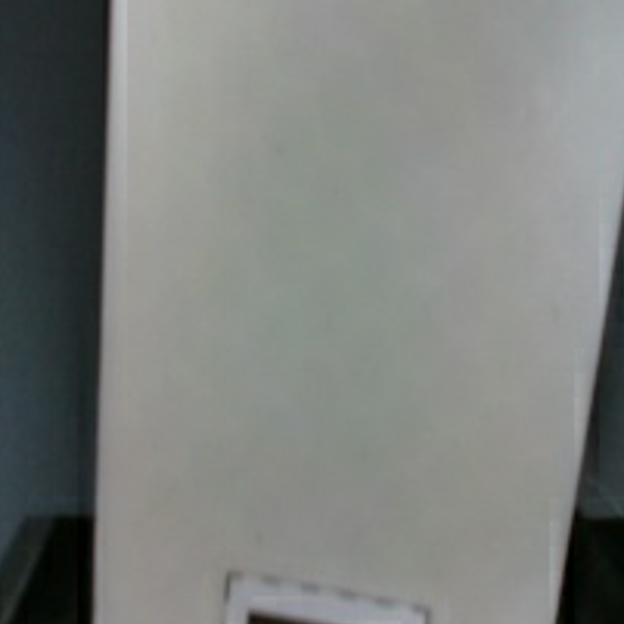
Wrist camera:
### Taking depth into account, what's the distance between the spot at column 277, row 1 and the spot at column 253, row 464? Report lengths in inches. Round it.
Approx. 1 in.

### Taking depth into account, what's the distance between the spot at column 516, row 231 and the spot at column 318, row 57? Report lengths in inches. Round it.
Approx. 1 in.

### Taking depth into account, what's the distance between the spot at column 526, row 495 and the spot at column 63, row 35? Report lengths in inches. Round it.
Approx. 3 in.

### At what distance from the camera does the spot at column 318, row 57 appear? Report lengths in inches. Round it.
Approx. 2 in.

### What's the camera's distance to the spot at column 277, row 1? Report lengths in inches. Round it.
Approx. 2 in.

